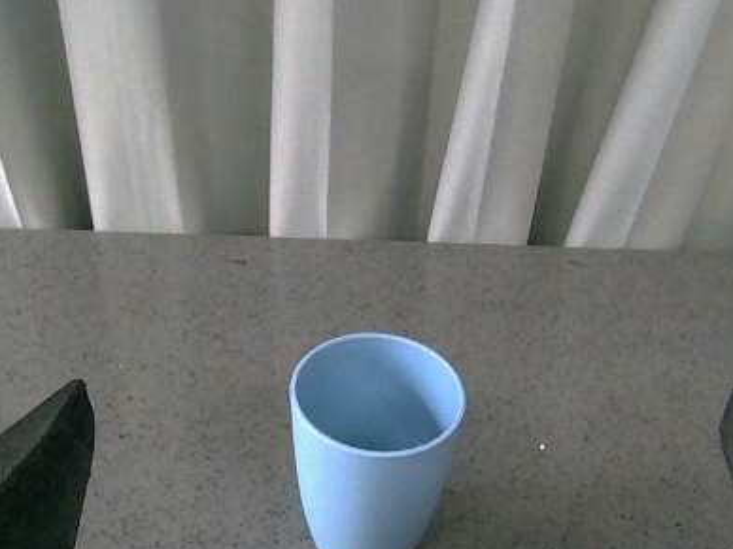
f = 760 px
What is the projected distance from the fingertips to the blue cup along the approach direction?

around 22.2 cm

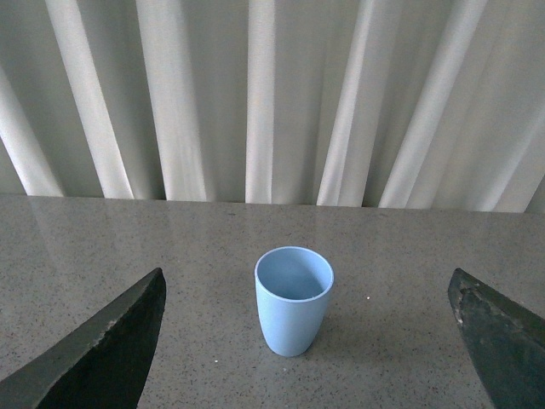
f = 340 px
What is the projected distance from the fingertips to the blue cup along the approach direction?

around 22.3 cm

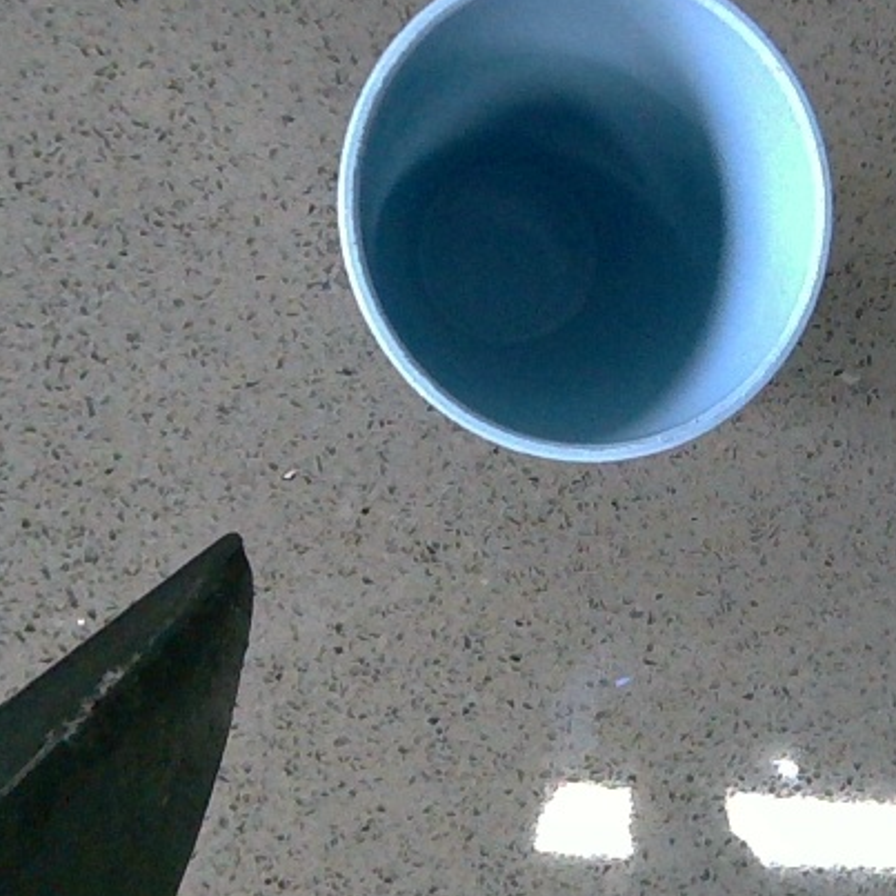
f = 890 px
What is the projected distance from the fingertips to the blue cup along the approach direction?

around 15.7 cm

